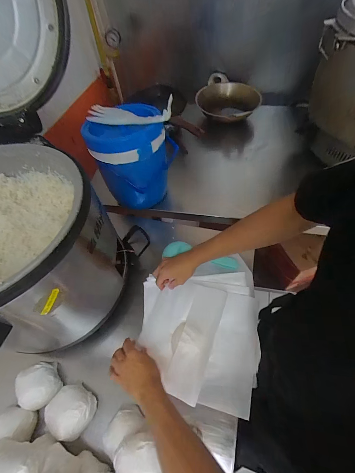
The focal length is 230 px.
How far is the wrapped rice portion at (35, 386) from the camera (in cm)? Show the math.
Endpoints: (39, 362), (39, 409)
True size ≈ 10.2 cm
Size in the image = 409 − 362 = 47 px
Distance = focal length × true size ÷ size in the image = 230 × 10.2 ÷ 47 = 49.9 cm
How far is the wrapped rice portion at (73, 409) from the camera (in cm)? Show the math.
Endpoints: (90, 391), (53, 436)
True size ≈ 11.8 cm
Size in the image = √((90 − 53)² + (436 − 391)²) = 58 px
Distance = focal length × true size ÷ size in the image = 230 × 11.8 ÷ 58 = 46.8 cm
